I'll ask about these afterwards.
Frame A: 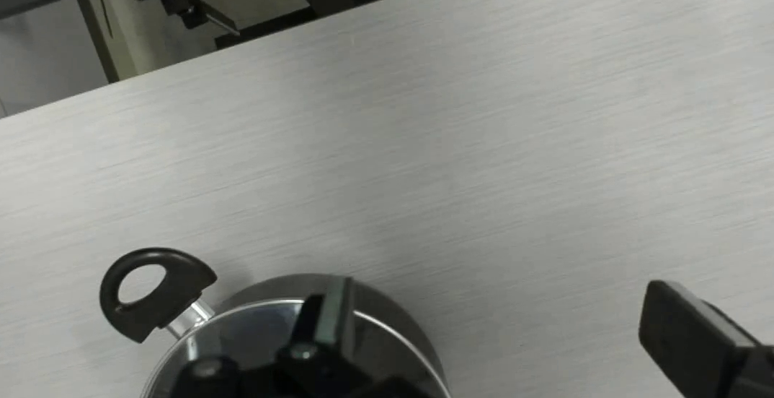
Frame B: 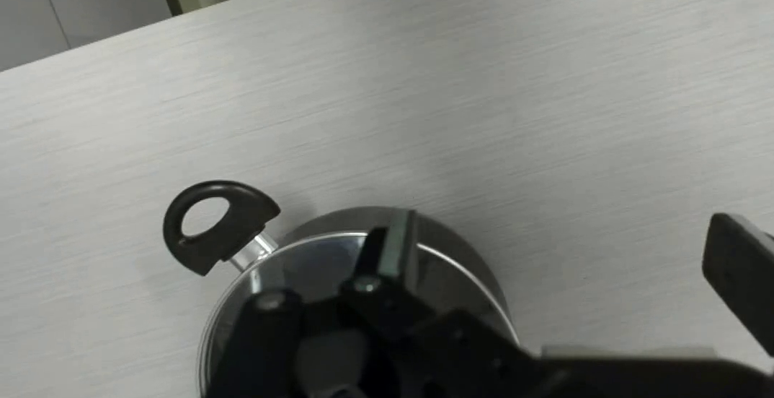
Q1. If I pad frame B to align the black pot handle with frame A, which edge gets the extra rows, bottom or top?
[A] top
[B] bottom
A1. A

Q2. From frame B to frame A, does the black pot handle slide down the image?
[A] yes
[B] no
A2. A

